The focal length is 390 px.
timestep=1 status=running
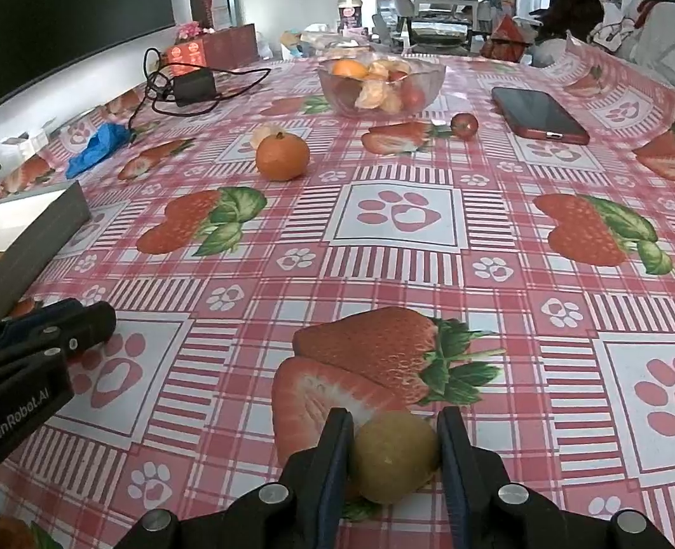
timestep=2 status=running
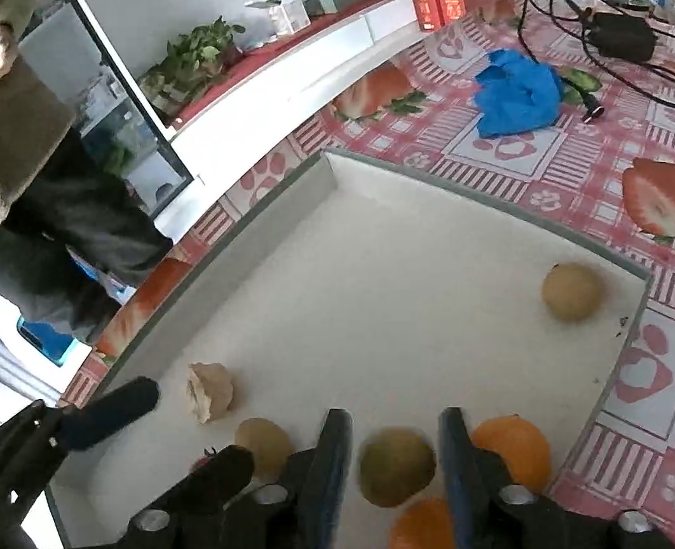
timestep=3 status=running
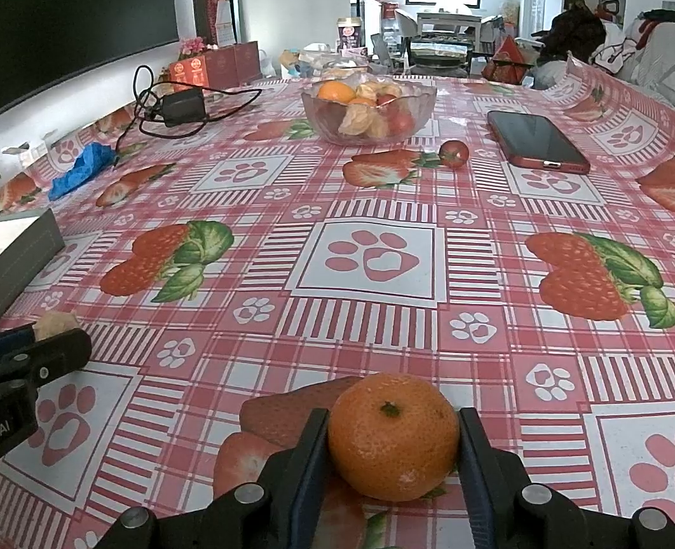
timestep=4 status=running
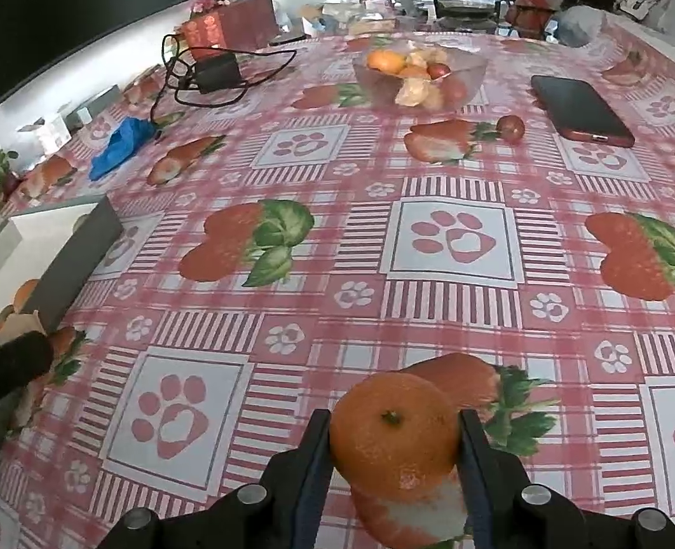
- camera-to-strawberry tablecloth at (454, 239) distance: 211 millimeters.
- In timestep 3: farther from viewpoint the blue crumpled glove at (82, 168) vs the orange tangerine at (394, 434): The blue crumpled glove.
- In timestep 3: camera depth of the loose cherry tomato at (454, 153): 275 millimeters.
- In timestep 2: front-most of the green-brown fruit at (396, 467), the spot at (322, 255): The green-brown fruit at (396, 467).
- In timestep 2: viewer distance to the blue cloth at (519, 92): 270 millimeters.
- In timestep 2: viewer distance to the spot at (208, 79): 1424 millimeters.
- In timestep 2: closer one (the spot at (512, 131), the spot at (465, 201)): The spot at (465, 201).
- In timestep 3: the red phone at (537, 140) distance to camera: 323 millimeters.
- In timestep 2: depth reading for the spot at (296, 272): 234 millimeters.
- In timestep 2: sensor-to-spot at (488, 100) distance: 268 millimeters.
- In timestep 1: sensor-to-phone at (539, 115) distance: 334 millimeters.
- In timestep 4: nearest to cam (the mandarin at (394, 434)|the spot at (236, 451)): The mandarin at (394, 434).
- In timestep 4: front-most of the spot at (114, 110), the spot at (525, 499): The spot at (525, 499).
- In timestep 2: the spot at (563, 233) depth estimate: 154 millimeters.
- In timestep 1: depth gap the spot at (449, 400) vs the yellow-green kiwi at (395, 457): 34 millimeters.
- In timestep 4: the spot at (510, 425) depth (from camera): 135 millimeters.
